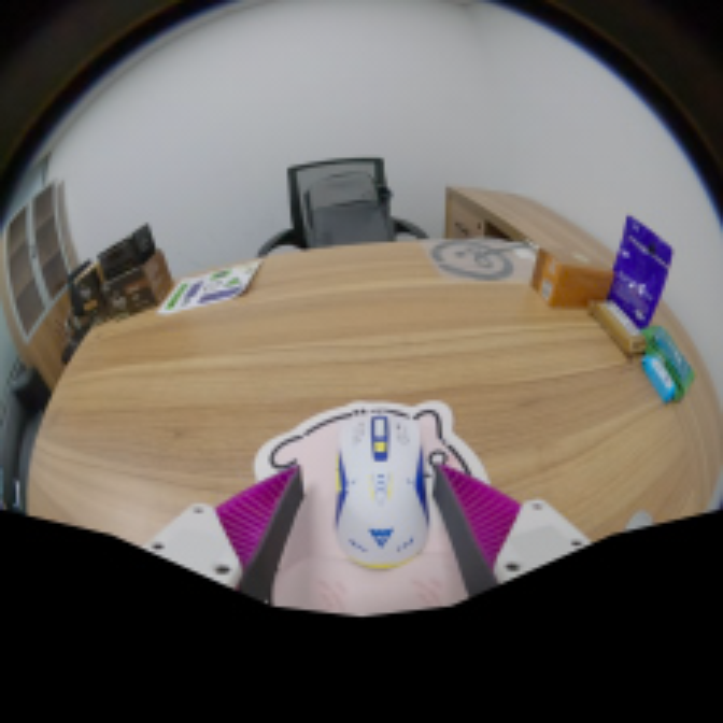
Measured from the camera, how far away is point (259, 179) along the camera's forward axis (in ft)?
4.206

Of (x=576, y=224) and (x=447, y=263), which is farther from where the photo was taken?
(x=576, y=224)

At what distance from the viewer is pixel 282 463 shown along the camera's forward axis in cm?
22.1

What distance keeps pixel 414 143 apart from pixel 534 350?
1.493 metres

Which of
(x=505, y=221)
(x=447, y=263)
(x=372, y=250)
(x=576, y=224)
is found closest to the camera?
(x=447, y=263)

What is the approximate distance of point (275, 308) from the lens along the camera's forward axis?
39.6cm

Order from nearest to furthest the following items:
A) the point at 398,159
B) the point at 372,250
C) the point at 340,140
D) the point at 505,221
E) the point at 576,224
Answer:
the point at 372,250
the point at 505,221
the point at 576,224
the point at 340,140
the point at 398,159

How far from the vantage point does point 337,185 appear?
977 millimetres

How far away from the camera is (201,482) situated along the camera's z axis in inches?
8.19

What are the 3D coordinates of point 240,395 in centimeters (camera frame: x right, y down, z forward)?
(-13.0, 3.7, 28.1)

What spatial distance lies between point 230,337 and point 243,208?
1.449 metres

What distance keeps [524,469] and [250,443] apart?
0.804 ft

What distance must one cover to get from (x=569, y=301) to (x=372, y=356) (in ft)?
1.104

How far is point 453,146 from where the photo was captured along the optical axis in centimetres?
119.9

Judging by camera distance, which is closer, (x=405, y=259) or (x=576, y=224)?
(x=405, y=259)

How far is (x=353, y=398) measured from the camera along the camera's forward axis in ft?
0.886

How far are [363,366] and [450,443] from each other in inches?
4.88

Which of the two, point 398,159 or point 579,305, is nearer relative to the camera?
point 579,305

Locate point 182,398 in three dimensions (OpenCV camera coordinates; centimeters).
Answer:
(-21.1, 4.4, 28.1)

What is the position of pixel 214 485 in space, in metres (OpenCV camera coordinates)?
(-0.130, 0.110, 0.206)

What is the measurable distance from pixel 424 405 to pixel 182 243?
1.905 meters

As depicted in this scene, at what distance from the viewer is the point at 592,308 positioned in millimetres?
341

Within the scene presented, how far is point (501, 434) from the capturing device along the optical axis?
226 millimetres
